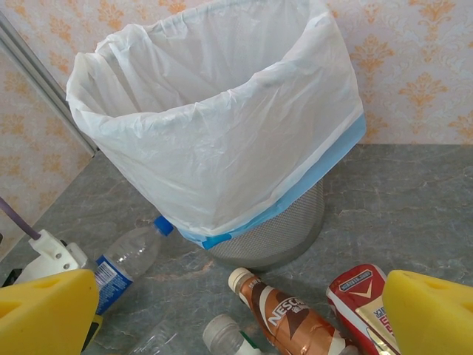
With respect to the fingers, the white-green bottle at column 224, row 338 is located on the left.
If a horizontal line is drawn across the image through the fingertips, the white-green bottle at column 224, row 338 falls below it.
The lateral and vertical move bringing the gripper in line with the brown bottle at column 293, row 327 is 5.3 cm to the right and 18.7 cm down.
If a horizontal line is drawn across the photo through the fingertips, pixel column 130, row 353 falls below it.
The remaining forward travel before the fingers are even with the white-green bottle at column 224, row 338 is 13.5 cm.
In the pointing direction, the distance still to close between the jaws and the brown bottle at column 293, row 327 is 12.1 cm.
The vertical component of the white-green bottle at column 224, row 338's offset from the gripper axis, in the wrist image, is 22.5 cm down.
